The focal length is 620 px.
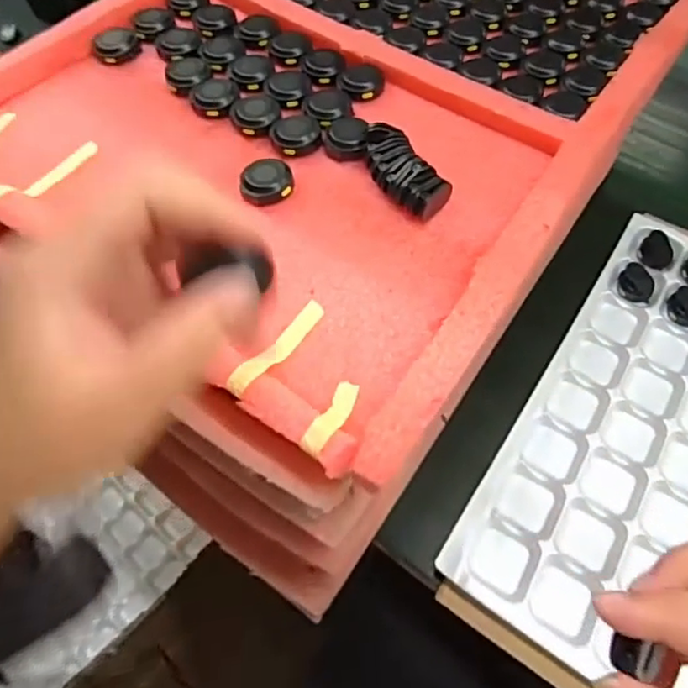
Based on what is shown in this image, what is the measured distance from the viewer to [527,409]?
0.473 meters

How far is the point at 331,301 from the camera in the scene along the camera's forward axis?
0.329 meters

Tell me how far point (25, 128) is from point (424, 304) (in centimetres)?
28.4

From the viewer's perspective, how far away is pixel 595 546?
1.412 feet

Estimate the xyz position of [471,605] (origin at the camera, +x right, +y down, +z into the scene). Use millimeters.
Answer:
(85, 163, 427)

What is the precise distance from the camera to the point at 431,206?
34.2cm

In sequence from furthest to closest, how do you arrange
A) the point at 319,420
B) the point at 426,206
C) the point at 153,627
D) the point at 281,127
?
1. the point at 153,627
2. the point at 281,127
3. the point at 426,206
4. the point at 319,420

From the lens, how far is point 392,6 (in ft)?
1.413

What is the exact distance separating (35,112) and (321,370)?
270mm

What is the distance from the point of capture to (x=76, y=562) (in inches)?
10.95

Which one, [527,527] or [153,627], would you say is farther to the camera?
[153,627]

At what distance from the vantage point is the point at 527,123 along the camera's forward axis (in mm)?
355

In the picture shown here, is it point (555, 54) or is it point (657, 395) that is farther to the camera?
point (657, 395)

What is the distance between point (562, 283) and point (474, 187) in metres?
0.262

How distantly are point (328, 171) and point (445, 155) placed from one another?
7.3 cm

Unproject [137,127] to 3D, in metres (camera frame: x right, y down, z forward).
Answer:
(-0.130, -0.140, 0.399)

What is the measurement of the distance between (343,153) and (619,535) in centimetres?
31.5

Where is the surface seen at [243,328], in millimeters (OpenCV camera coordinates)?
(-32, -7, 213)

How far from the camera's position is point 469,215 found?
1.126 feet

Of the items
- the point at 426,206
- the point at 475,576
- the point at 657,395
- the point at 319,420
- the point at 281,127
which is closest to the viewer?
the point at 319,420

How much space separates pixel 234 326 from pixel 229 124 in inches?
8.94

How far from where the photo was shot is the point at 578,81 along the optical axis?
0.373 meters

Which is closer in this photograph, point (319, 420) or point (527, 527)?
point (319, 420)
